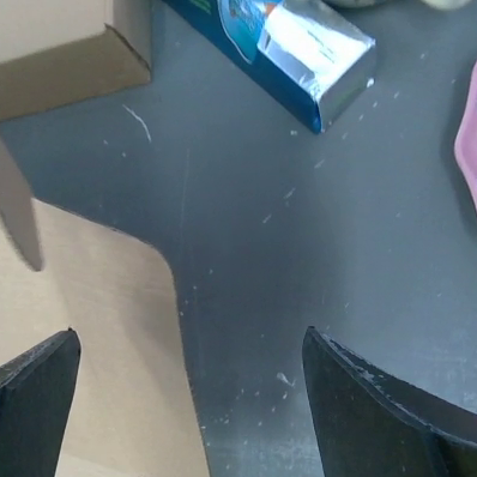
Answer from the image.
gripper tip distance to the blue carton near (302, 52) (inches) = 8.3
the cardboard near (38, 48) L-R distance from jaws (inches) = left: 4.3
